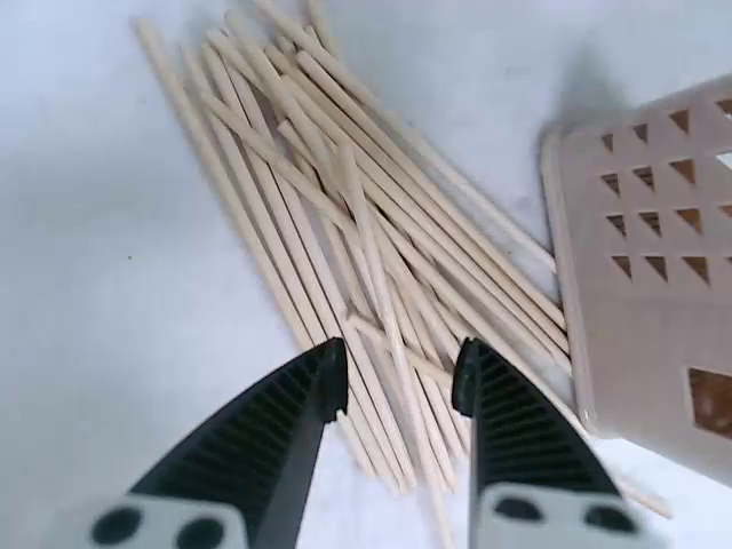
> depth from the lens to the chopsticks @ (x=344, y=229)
8.3 inches
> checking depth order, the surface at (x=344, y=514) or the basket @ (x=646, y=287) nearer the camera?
the basket @ (x=646, y=287)
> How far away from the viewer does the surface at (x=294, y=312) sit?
8.1 inches
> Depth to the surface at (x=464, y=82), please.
8.9 inches
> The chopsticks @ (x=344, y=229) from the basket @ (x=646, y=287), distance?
4.5 inches
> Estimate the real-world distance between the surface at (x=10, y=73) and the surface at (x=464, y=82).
6.8 inches
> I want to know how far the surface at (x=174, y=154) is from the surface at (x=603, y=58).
7.8 inches
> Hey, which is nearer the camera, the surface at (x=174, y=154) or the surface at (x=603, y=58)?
the surface at (x=174, y=154)
